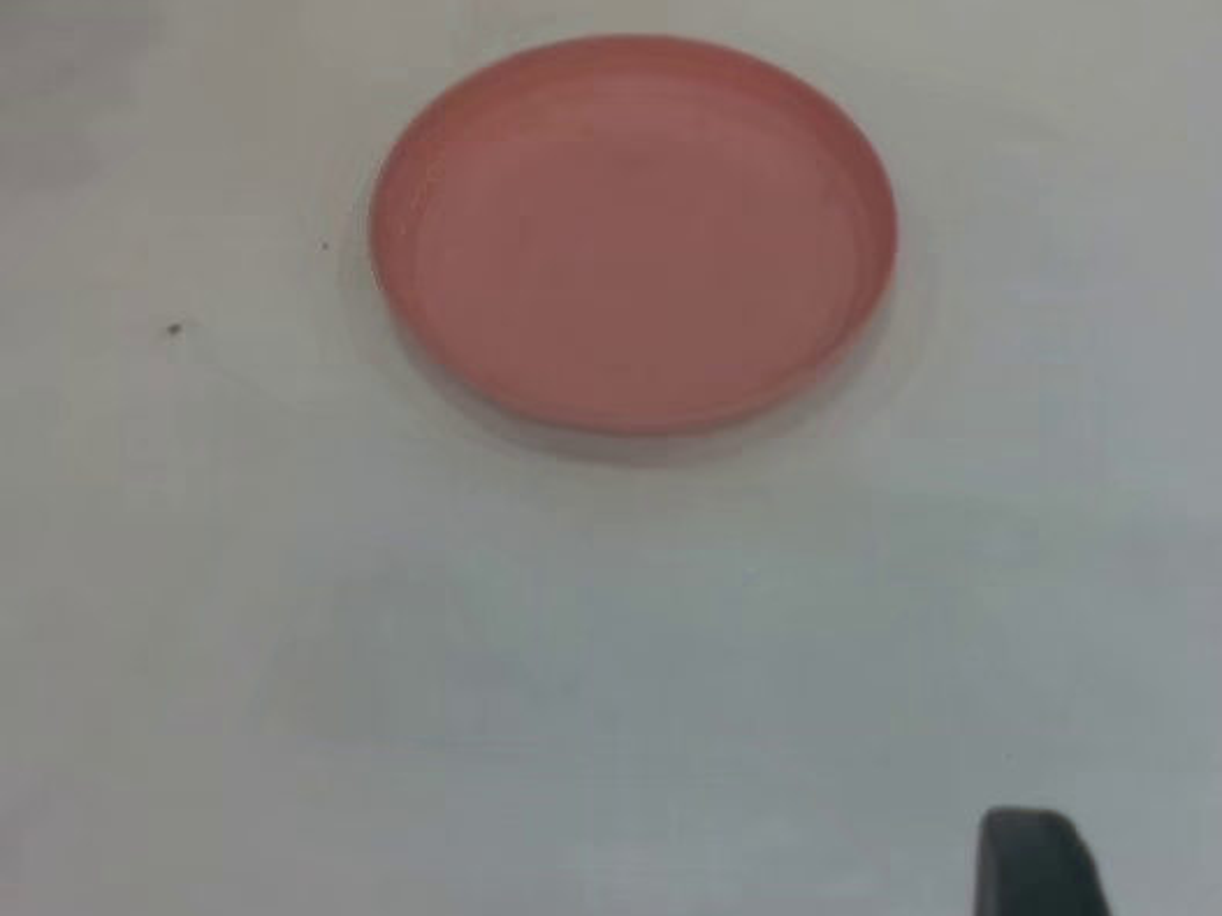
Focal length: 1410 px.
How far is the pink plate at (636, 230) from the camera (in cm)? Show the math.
Physical size ≈ 20.1 cm
Edges: (372, 235), (896, 235)
Size in the image = 896 - 372 = 524 px
Distance from the camera = focal length · physical size / size in the image = 1410 · 20.1 / 524 = 54.1 cm
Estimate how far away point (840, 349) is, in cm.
51.7
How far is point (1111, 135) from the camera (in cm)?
60.1
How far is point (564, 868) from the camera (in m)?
0.432
